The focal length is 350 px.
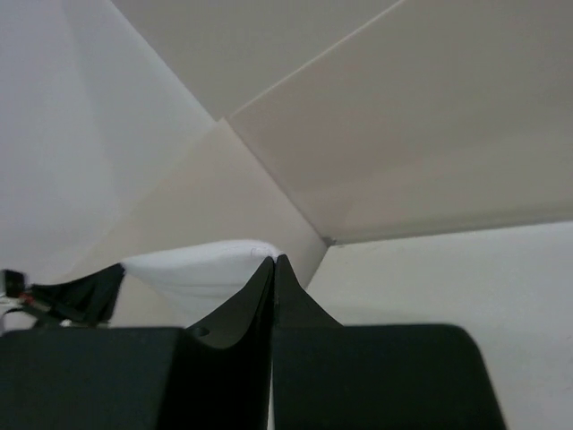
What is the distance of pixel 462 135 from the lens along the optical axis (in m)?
0.721

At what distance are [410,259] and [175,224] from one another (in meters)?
0.631

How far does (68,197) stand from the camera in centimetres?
80.1

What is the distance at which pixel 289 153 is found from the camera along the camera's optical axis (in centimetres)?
103.8

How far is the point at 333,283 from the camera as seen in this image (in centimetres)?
105.2

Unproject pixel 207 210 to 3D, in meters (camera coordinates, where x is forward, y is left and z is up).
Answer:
(1.008, 0.231, 0.023)

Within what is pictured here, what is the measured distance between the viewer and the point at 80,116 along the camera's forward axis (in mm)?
833

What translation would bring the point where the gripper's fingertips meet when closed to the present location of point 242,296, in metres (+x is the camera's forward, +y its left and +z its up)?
(-0.049, 0.008, -0.003)

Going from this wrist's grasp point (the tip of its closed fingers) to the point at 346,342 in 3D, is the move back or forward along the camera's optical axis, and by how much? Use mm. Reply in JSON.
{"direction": "back", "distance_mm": 116}

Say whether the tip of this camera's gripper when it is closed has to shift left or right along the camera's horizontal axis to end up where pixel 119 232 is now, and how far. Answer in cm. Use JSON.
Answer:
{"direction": "left", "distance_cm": 40.2}

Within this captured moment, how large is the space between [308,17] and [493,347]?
721 mm

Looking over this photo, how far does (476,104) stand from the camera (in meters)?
0.656

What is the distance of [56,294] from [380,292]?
27.85 inches

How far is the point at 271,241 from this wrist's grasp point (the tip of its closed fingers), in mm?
1003

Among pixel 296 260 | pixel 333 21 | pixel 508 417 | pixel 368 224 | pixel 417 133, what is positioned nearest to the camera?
pixel 508 417

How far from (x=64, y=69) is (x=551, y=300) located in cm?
113.4

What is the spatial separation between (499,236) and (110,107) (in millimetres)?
988

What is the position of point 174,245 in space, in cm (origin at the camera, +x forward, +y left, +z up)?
(93.2, 30.2, -7.3)

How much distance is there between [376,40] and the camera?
656 mm

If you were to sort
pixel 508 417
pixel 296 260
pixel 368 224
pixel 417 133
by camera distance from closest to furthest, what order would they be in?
pixel 508 417 < pixel 417 133 < pixel 368 224 < pixel 296 260

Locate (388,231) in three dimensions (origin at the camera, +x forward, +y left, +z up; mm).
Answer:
(1074, -305, -41)

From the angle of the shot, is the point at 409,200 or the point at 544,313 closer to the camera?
the point at 544,313

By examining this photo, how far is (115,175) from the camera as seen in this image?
2.884 ft

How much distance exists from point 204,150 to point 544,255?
865 millimetres

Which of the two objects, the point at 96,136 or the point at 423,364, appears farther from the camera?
the point at 96,136

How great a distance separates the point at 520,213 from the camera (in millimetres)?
795

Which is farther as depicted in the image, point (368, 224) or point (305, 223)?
point (305, 223)
